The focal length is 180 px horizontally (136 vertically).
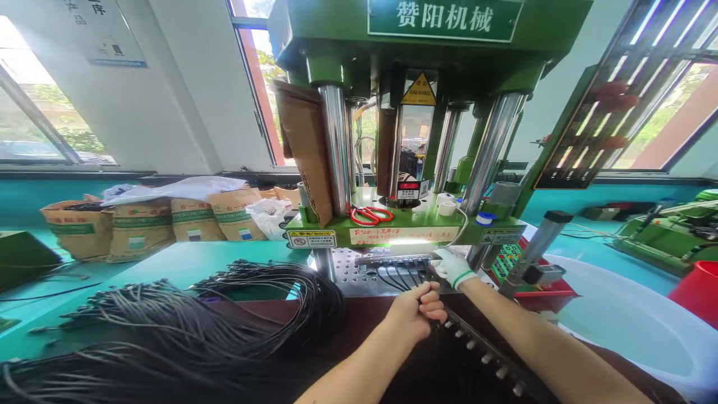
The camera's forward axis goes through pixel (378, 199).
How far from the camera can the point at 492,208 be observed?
1.107 ft

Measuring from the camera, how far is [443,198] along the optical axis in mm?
399

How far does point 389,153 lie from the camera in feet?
1.34

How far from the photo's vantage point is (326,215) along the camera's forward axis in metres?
0.32

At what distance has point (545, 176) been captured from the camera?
0.31 metres

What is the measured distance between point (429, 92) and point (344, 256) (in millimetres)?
551

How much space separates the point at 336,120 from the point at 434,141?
19.9cm

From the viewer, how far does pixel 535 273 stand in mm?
323

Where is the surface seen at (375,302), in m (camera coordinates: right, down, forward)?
(-0.007, 0.298, 0.382)

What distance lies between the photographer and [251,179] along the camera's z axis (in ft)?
6.19

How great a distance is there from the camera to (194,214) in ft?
4.90

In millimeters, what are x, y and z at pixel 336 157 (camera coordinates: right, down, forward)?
(-69, -90, 286)

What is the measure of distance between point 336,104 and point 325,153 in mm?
93

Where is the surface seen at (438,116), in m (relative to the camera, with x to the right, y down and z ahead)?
(0.111, -0.205, 0.327)

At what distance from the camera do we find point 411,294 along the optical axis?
0.29 m
